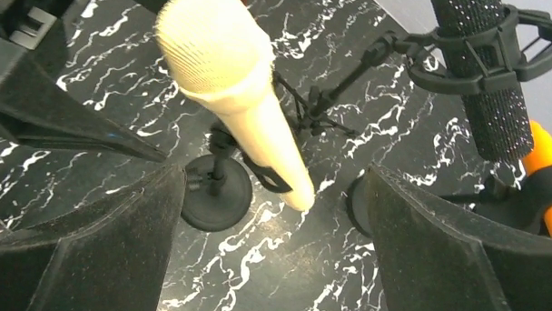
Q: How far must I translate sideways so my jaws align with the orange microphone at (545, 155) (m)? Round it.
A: Right by 0.24 m
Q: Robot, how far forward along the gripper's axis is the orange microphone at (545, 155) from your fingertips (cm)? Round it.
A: 10 cm
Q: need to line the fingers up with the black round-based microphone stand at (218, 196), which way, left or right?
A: Left
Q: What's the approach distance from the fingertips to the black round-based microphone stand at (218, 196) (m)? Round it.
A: 0.18 m
